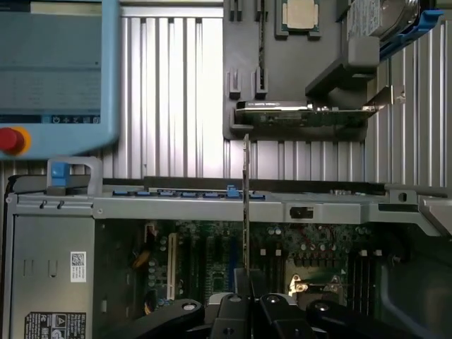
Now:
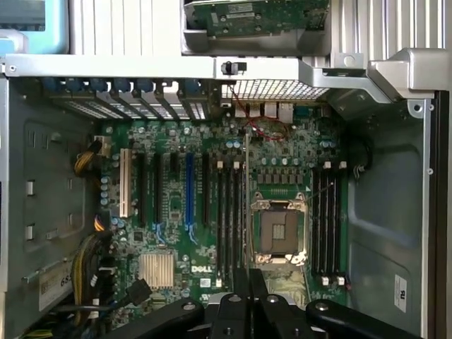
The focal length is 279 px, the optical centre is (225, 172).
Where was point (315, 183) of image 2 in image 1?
[350, 266]
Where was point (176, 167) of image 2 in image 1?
[219, 250]
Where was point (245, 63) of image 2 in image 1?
[312, 211]
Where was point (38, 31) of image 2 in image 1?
[94, 123]
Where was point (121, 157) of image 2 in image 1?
[169, 243]
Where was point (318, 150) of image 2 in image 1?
[353, 235]
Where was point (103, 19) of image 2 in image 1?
[150, 104]
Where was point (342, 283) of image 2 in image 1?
out of view
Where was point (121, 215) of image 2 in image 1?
[168, 297]
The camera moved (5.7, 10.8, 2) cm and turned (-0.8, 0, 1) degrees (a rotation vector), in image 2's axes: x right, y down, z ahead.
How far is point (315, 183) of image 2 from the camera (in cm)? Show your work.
Same point in image 1: (350, 266)
Lens distortion: small
With the camera's turn undone = (350, 266) rotated by (0.8, 0, -1) degrees = (351, 260)
Parallax in y = 260 - 183 = 77 px
Pixels from centre = 260 - 172 = 88 px
Depth = (focal length * move down - pixels from centre * move ahead) / parallax = (279 * 10.8 - 88 * 2) / 77 = (3013.2 - 176) / 77 = 2837.2 / 77 = 36.8 cm
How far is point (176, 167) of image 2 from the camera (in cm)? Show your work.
Same point in image 1: (219, 250)
Lens distortion: small
With the camera's turn undone = (219, 250) rotated by (0.8, 0, -1) degrees = (220, 246)
Parallax in y = 246 - 167 = 79 px
Pixels from centre = 246 - 172 = 74 px
Depth = (focal length * move down - pixels from centre * move ahead) / parallax = (279 * 10.8 - 74 * 2) / 79 = (3013.2 - 148) / 79 = 2865.2 / 79 = 36.3 cm
